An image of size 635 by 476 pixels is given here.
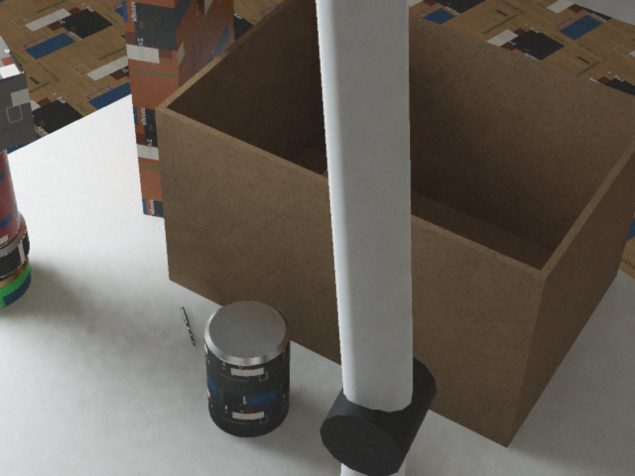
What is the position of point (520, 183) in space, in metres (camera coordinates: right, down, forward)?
(0.208, -0.055, 1.247)

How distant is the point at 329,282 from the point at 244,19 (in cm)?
193.0

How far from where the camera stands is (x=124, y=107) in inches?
56.53

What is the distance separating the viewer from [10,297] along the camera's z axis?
1.197 meters

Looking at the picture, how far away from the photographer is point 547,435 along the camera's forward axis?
43.71 inches

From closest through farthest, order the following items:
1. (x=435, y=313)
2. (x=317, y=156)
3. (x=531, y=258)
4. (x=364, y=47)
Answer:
1. (x=364, y=47)
2. (x=435, y=313)
3. (x=531, y=258)
4. (x=317, y=156)

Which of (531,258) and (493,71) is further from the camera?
(531,258)

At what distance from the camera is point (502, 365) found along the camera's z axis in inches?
40.71

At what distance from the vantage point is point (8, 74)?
1.054m

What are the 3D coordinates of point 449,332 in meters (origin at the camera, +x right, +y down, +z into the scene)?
(0.114, 0.081, 1.046)

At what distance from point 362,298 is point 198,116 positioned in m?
0.422

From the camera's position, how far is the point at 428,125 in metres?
1.268

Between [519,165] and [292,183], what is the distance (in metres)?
0.296

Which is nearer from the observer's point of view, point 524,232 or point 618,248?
point 618,248

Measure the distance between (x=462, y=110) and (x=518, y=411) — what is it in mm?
323

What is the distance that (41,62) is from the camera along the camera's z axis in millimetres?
2784

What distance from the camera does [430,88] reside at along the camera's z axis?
123.7cm

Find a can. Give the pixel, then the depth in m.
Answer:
[248,368], 1.026 m
